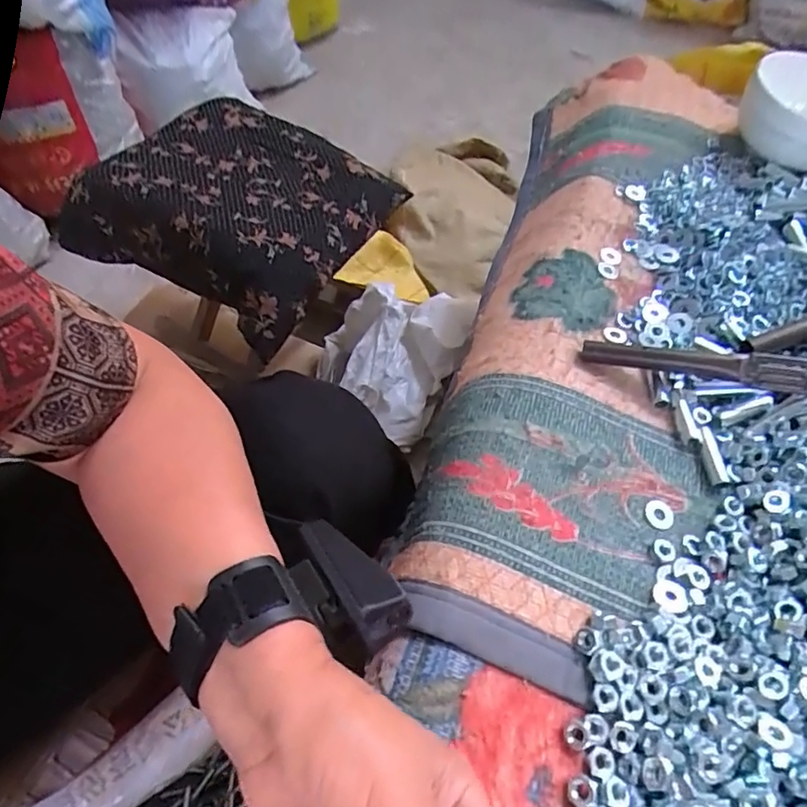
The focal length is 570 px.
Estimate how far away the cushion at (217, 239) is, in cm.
77.0
